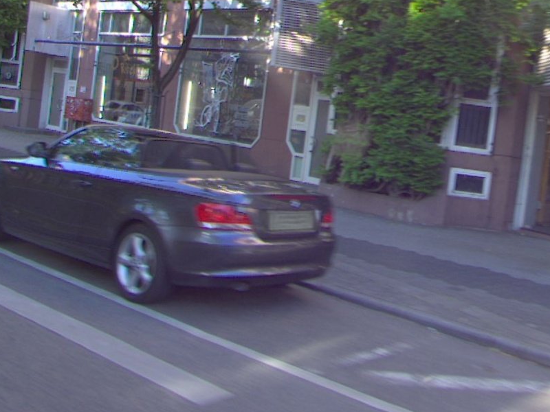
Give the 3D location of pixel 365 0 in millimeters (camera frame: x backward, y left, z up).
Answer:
(-11778, -1576, 3507)

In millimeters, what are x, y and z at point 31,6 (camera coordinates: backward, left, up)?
(-25178, 8091, 6633)

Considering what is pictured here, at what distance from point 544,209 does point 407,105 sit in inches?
144

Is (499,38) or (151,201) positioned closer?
(151,201)

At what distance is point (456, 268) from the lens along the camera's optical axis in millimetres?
8450

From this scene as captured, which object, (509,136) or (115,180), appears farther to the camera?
(509,136)

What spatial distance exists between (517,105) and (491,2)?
1.97 m

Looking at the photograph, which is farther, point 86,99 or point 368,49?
point 86,99

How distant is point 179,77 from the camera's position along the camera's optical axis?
21.3 m

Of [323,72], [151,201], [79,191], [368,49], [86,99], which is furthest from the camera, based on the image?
[86,99]

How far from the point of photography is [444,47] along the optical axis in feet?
37.9

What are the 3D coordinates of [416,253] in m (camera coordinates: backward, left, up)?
(-9.33, -1.95, -0.65)

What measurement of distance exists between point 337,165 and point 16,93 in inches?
660

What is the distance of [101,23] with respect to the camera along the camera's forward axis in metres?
24.7

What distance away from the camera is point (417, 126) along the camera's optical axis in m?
12.4

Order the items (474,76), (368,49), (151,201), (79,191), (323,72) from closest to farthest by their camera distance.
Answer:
(151,201) → (79,191) → (474,76) → (368,49) → (323,72)

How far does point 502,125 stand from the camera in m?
12.1

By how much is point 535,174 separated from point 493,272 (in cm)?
518

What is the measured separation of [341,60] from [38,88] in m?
16.9

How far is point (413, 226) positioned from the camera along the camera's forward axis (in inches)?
478

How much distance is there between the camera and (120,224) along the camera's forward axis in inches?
240

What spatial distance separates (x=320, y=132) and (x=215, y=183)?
1137 cm

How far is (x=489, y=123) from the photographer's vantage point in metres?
12.0
